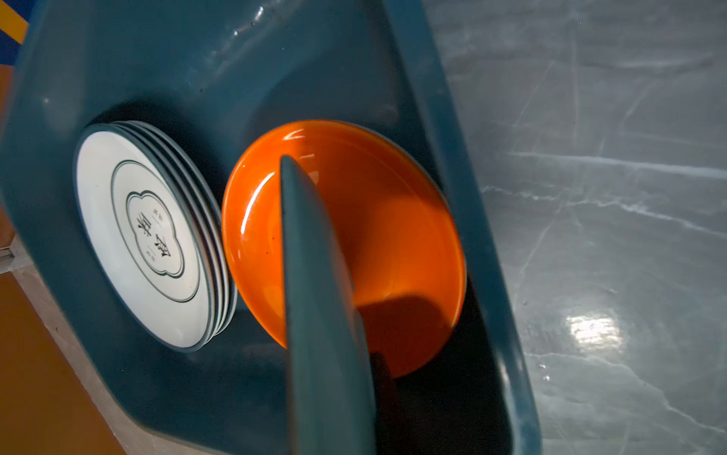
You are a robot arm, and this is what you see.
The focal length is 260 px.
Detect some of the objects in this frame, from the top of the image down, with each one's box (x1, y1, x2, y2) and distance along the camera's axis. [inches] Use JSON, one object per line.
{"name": "orange bowl", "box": [222, 120, 466, 377], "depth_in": 4.9}
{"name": "white plate", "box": [125, 121, 238, 334], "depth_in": 6.8}
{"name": "white plate", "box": [75, 125, 214, 350], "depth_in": 8.9}

